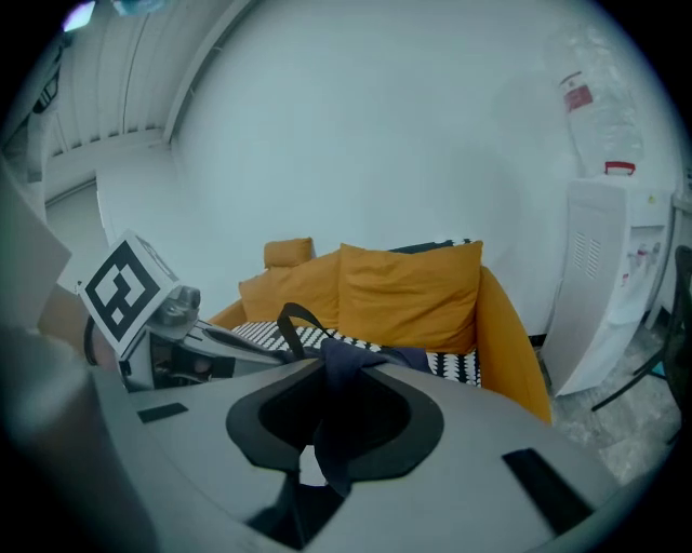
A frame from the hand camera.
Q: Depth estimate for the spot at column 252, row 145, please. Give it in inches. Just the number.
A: 30.5
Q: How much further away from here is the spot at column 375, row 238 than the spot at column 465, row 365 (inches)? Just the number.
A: 14.0
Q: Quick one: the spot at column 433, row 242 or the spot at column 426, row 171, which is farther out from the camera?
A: spot at column 433, row 242
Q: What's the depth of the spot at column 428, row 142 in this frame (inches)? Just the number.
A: 18.2
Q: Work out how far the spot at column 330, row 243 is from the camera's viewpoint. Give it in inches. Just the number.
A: 33.5
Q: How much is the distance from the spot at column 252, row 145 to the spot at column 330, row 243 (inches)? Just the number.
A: 32.0
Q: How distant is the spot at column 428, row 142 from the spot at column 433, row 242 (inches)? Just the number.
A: 15.4
